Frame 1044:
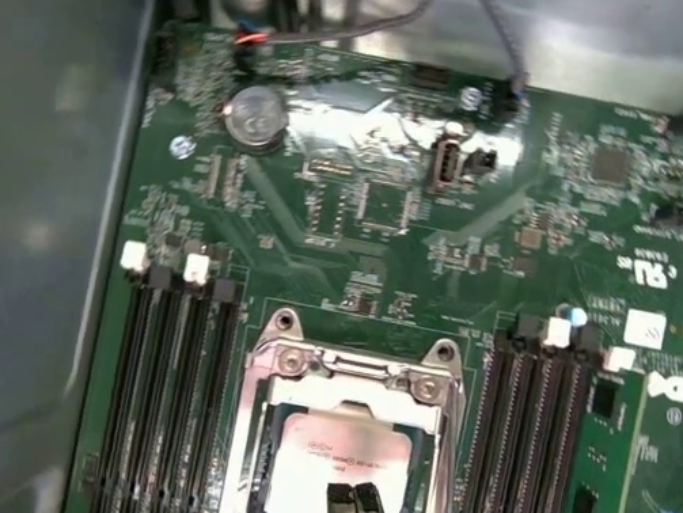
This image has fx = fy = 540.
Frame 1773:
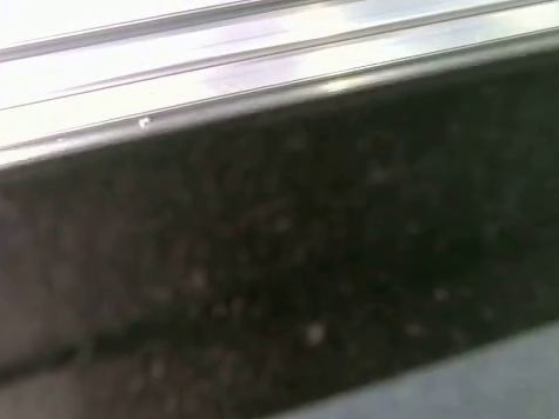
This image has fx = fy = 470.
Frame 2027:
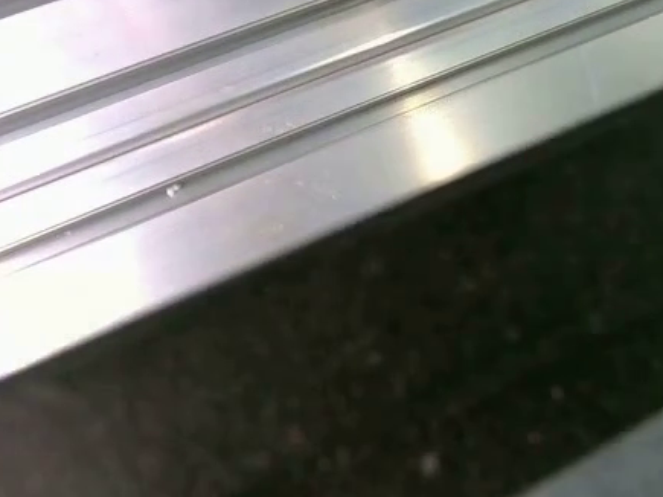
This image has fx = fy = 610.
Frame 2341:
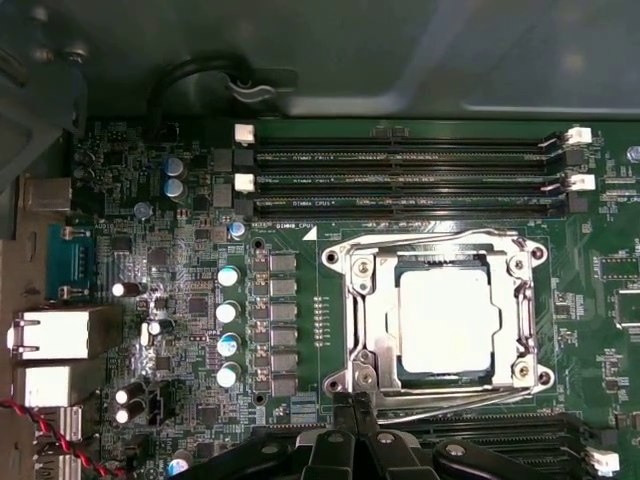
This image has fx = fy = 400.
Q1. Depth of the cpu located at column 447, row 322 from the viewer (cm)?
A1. About 17 centimetres from the camera.

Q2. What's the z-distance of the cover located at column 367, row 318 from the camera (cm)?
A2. Its depth is about 17 centimetres.

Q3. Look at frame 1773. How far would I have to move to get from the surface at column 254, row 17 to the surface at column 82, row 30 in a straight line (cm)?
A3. Around 7 centimetres.

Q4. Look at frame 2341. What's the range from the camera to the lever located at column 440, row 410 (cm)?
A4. 17 centimetres, roughly.

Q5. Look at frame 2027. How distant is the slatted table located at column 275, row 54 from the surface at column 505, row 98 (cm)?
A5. Roughly 8 centimetres in a straight line.

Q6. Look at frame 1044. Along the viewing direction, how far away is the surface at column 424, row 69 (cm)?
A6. Close to 19 centimetres.

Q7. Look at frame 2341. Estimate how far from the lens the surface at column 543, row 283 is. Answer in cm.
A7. Roughly 18 centimetres from the viewpoint.

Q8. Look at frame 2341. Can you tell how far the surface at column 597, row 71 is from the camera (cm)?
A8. Around 15 centimetres.

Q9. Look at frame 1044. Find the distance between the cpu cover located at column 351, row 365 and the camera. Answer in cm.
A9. Roughly 18 centimetres from the viewpoint.

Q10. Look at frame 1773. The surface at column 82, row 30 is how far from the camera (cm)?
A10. Maybe 19 centimetres.

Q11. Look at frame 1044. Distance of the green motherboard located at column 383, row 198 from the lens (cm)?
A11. Somewhere near 19 centimetres.

